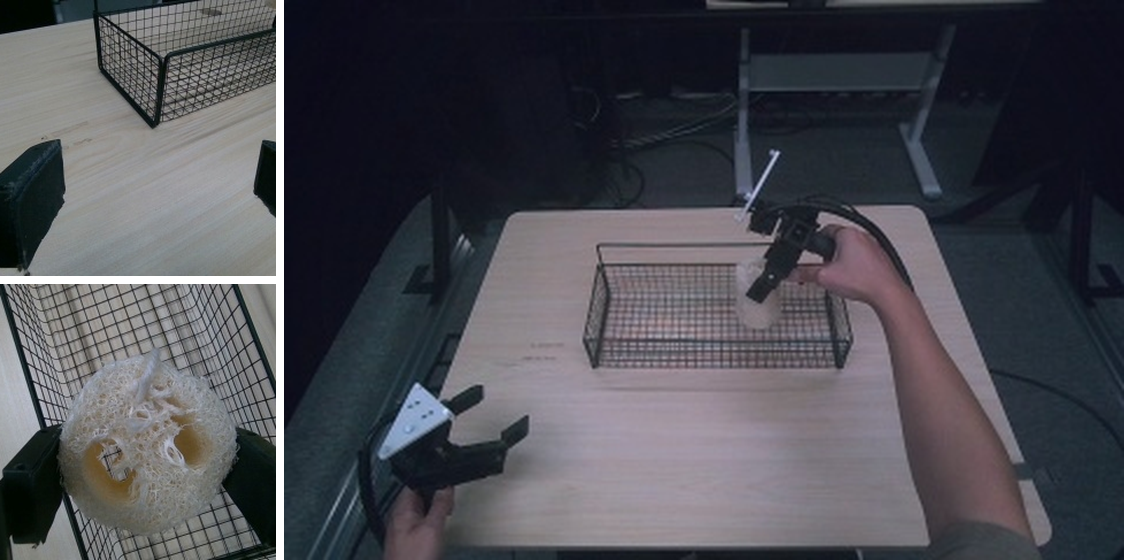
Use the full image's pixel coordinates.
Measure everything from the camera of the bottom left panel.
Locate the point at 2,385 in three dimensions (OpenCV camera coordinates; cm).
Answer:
(-13.6, -3.7, 24.2)

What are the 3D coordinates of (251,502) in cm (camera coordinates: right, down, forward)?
(3.5, 2.5, 8.0)

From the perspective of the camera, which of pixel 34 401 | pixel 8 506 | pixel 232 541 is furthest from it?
pixel 232 541

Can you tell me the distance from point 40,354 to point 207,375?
0.163 metres

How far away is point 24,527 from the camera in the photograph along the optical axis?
67mm

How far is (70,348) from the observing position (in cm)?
24.1

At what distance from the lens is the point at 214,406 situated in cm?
7.8

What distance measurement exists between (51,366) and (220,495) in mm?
200

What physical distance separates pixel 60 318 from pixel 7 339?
0.193 ft

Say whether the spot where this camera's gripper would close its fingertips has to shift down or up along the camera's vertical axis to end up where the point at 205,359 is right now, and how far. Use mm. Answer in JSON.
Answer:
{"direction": "up", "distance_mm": 64}

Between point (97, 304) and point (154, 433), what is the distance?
212 mm

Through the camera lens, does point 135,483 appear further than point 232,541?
No

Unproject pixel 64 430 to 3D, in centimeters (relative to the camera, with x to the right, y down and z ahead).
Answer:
(-2.2, 0.3, 7.5)

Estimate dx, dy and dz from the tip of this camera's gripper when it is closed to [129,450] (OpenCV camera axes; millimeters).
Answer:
(-3, 2, -41)

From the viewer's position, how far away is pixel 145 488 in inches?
2.85

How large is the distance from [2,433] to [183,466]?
0.728ft

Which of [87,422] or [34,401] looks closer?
[87,422]

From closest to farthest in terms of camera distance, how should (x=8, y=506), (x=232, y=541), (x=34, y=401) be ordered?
1. (x=8, y=506)
2. (x=34, y=401)
3. (x=232, y=541)

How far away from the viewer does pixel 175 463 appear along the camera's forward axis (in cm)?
7.3

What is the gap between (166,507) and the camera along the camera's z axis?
0.073m

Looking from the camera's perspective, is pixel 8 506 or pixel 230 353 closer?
pixel 8 506

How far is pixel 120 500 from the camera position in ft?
0.243

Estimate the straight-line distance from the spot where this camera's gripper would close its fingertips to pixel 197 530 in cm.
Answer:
15.7

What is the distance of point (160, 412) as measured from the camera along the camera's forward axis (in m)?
0.074

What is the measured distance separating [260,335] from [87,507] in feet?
0.752

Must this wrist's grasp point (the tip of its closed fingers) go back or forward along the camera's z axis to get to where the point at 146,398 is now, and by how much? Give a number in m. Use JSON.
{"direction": "back", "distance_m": 0.039}

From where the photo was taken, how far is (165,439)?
0.074 metres
